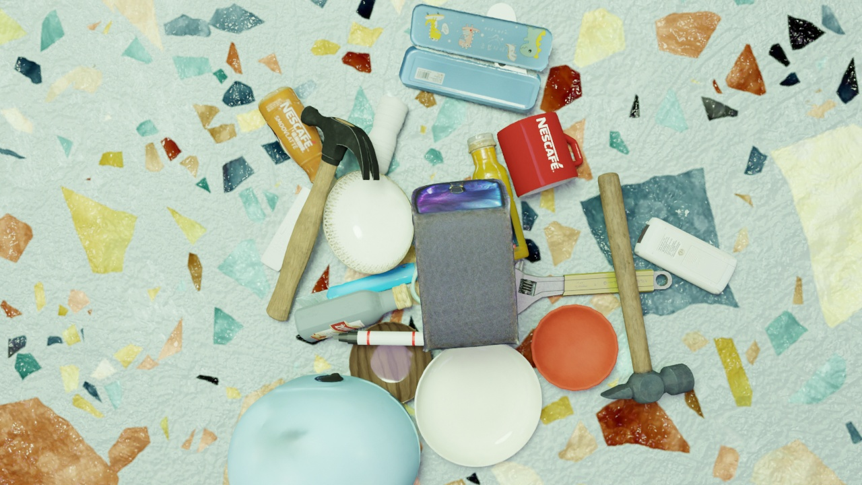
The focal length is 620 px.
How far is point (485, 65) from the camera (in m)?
0.878
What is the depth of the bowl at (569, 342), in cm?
88.8
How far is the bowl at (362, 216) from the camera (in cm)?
88.2
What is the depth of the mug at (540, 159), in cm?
88.0
